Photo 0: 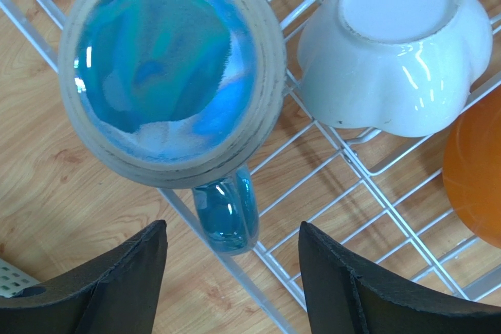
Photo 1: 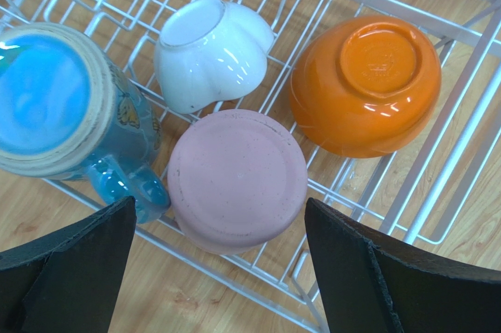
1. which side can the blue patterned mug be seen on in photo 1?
left
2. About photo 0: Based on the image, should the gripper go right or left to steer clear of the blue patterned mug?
right
